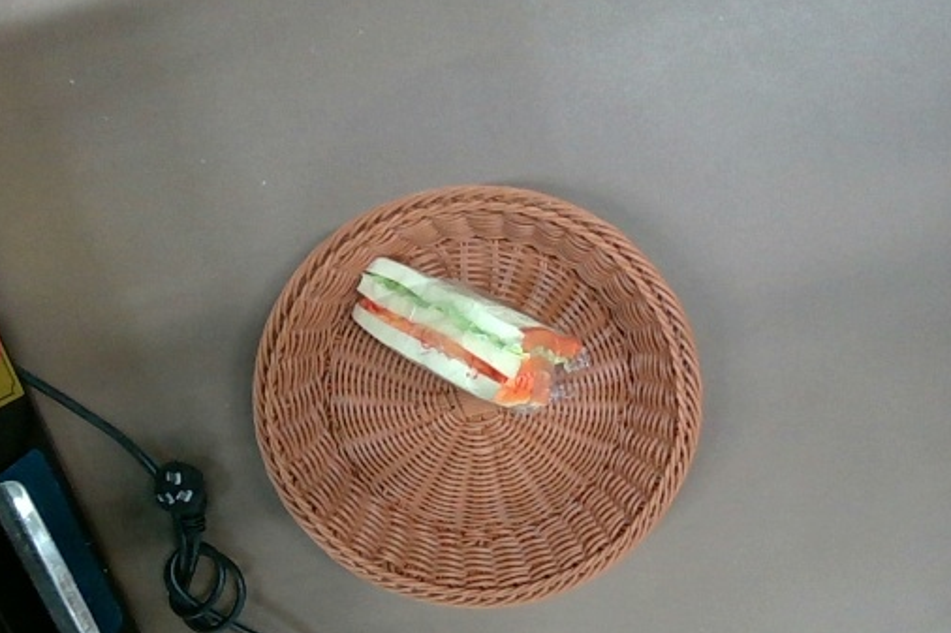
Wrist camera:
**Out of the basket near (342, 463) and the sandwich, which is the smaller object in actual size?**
The sandwich

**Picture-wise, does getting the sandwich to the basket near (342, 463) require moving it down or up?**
Down

